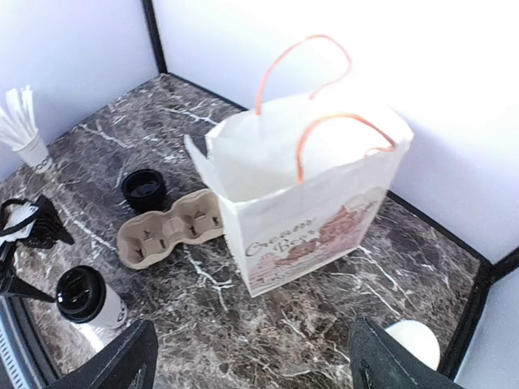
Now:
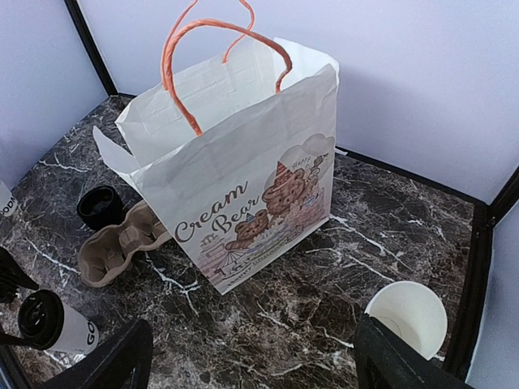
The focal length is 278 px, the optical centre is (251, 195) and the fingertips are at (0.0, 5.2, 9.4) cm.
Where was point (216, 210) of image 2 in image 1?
[283, 235]
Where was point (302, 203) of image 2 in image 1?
[344, 236]
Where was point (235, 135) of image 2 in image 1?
[323, 184]
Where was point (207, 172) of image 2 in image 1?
[291, 208]
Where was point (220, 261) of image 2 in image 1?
[265, 272]
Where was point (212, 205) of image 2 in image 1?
[282, 232]
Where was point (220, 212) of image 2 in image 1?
[285, 237]
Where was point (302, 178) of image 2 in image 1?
[353, 218]
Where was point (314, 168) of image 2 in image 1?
[364, 210]
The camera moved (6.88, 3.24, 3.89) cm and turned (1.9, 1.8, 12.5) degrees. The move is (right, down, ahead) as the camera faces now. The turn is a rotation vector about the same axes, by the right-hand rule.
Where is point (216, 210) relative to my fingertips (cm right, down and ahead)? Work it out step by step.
Match in image 1: (283, 235)
Lens distortion: small
Corrected for the turn = (283, 235) rotated by (-1.9, -1.8, -12.5) degrees = (283, 237)
Disparity in x = 283 - 216 = 67 px
Pixels from centre = 283 - 251 = 32 px
Depth = (focal length * move right - pixels from centre * move ahead) / disparity = (278 * 6.88 - 32 * 3.89) / 67 = (1912.64 - 124.48) / 67 = 1788.16 / 67 = 26.7 cm
Right of the camera ≈ -3.5 cm
Down from the camera ≈ 1.5 cm
Offset = (right, down, depth) - fingertips = (-3.5, 1.5, 26.7) - (0.0, 5.2, 9.4) = (-3.5, -3.7, 17.3) cm
Between the fingers? no
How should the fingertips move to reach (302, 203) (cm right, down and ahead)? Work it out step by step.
Match in image 1: (344, 236)
Lens distortion: too large to triangulate
Depth by eye ≈ 34.9 cm
Right of the camera = (x - centre x) * depth / focal length = (302 - 251) * 34.9 / 278 = 6.4 cm
Down from the camera = (y - centre y) * depth / focal length = (203 - 195) * 34.9 / 278 = 1.0 cm
Offset = (right, down, depth) - fingertips = (6.4, 1.0, 34.9) - (0.0, 5.2, 9.4) = (6.4, -4.2, 25.5) cm
Between the fingers? no
